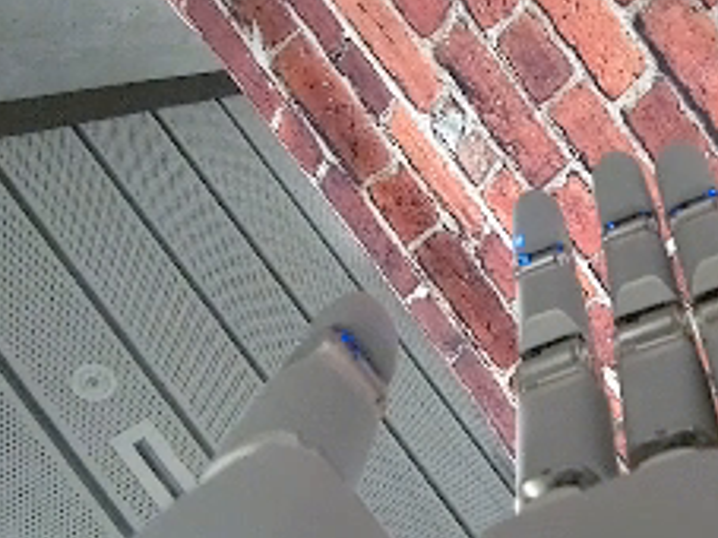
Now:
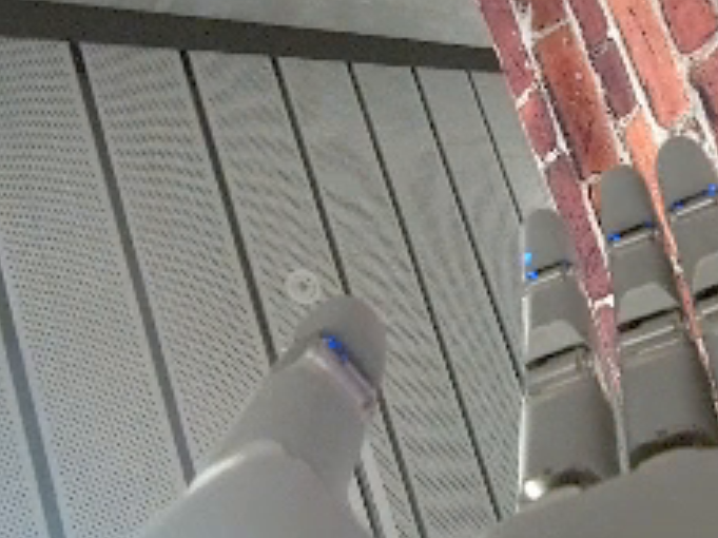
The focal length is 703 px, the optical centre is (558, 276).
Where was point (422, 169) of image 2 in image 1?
[197, 217]
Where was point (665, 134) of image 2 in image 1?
[428, 118]
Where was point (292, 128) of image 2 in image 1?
[26, 215]
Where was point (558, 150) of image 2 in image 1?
[326, 162]
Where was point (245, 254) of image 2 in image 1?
[11, 371]
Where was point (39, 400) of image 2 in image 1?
out of view
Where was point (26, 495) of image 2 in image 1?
out of view
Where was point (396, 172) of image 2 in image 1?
[167, 227]
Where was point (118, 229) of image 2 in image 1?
out of view
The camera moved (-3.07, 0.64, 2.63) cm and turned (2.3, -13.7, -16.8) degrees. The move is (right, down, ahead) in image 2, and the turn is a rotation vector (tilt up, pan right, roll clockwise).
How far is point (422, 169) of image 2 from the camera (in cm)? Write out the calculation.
Match in image 1: (197, 217)
Lens distortion: small, but non-square pixels can throw off triangulation
Estimated depth ≈ 178.2 cm
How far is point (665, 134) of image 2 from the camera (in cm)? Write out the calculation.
Match in image 1: (428, 118)
Lens distortion: small, but non-square pixels can throw off triangulation
Estimated depth ≈ 83.4 cm
